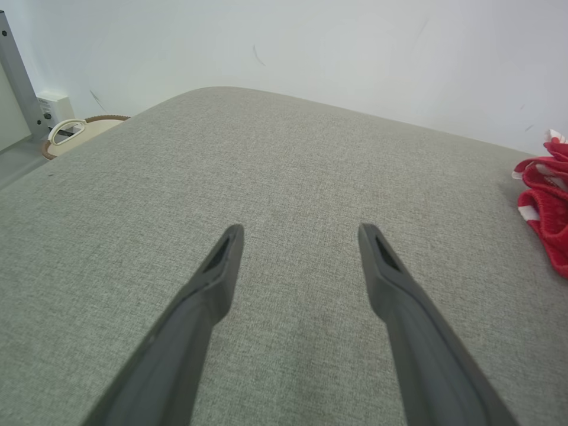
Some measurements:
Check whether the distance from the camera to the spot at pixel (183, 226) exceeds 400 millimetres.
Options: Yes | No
No
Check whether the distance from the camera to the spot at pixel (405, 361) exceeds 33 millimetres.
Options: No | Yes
Yes
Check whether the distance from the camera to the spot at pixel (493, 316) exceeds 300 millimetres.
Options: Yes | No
No
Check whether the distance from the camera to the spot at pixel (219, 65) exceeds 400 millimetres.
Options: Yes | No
Yes
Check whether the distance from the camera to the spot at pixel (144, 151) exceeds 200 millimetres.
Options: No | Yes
Yes
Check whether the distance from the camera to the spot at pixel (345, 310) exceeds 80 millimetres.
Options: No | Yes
Yes
